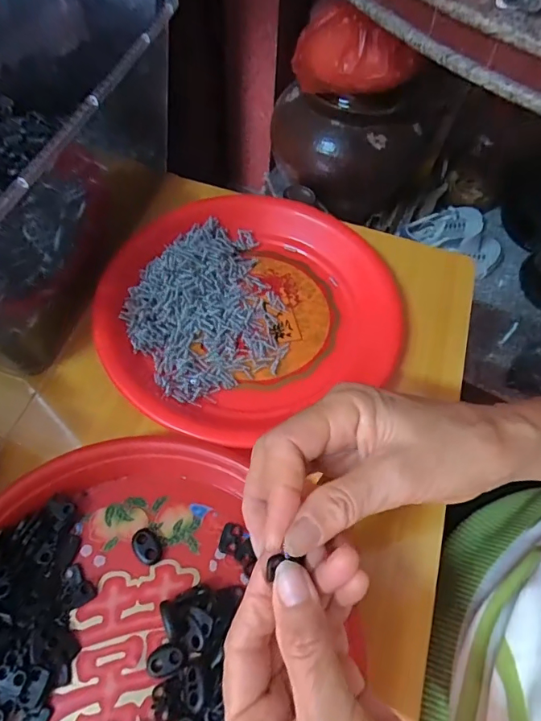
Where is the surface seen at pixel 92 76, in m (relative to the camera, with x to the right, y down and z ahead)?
(-0.158, -0.252, 0.416)

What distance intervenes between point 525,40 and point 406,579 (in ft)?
1.687

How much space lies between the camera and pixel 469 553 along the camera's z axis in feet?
1.117

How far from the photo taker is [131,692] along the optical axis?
0.256m

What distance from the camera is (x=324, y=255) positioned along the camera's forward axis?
414mm

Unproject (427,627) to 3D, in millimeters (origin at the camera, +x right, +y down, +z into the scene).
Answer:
(96, 164, 288)

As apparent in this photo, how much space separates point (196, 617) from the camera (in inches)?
10.40

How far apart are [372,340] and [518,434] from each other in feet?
0.530

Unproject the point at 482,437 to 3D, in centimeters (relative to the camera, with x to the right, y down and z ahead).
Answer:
(9.7, 3.5, 21.4)

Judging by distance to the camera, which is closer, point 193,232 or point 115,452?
point 115,452

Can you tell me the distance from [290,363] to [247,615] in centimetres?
19.8

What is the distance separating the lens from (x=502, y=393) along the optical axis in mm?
865

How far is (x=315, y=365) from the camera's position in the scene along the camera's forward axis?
36.2 cm

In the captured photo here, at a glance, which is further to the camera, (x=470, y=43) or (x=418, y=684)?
(x=470, y=43)

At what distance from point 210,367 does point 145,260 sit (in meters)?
0.115

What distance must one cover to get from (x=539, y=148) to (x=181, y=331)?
0.912 m

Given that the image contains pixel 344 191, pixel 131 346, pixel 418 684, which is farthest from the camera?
pixel 344 191

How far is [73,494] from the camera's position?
0.306m

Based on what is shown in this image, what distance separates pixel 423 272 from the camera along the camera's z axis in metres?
0.425

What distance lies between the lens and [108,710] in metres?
0.253

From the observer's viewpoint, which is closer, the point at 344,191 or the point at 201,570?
the point at 201,570

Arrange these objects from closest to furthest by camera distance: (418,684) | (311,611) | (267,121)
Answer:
(311,611) → (418,684) → (267,121)

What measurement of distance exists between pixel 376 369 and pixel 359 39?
60.3 cm
